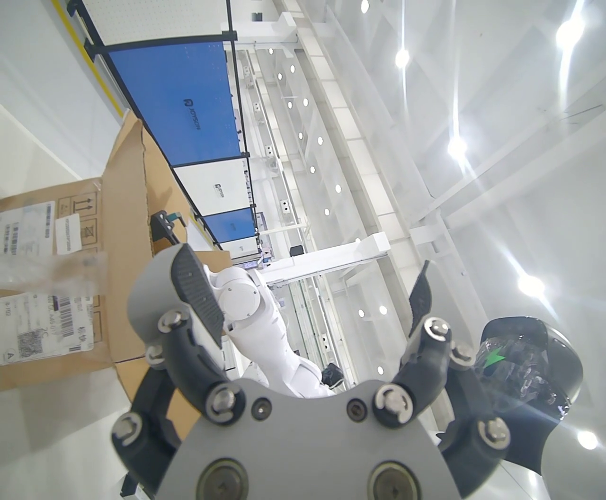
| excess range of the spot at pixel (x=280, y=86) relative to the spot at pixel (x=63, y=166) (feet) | 24.3 |
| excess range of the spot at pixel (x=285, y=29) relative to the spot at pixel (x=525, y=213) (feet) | 9.1 |
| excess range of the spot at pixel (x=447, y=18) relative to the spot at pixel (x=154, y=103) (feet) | 4.9 |
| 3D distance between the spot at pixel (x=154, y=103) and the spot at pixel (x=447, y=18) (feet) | 16.3 |
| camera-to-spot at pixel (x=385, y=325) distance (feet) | 19.7 |
